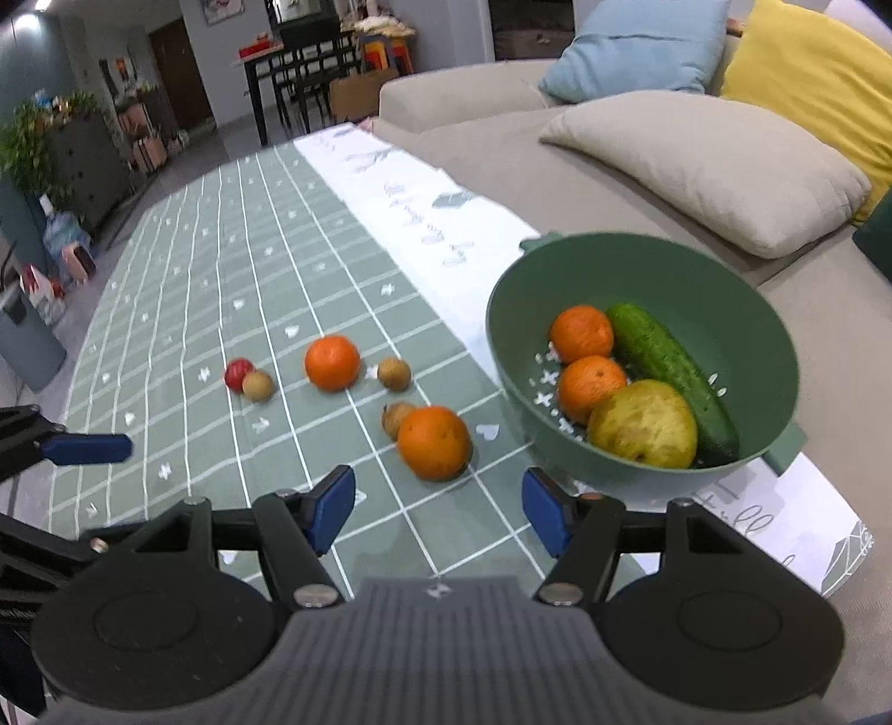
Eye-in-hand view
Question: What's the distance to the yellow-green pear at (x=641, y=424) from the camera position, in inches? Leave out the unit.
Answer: 7.3

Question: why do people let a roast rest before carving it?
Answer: resting helps the meat hold on to its juices when it's cut.

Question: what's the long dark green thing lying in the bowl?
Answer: looks like a cucumber

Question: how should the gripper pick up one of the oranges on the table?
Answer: close gently around its middle so it doesn't get squashed or roll away.

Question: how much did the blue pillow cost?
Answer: can't tell from a photo

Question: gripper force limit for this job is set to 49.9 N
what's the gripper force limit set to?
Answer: 49.9 N

